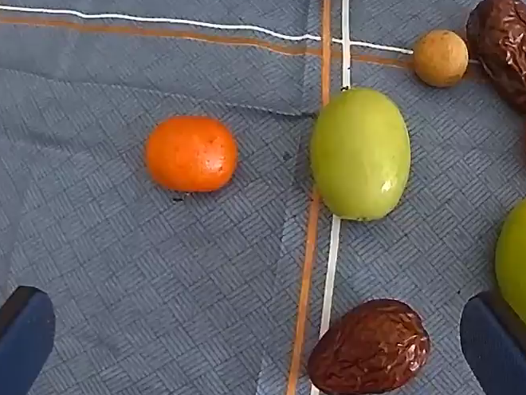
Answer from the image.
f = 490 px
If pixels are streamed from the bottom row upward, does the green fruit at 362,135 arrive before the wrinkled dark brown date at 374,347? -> no
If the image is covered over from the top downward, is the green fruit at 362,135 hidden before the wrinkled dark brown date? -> yes
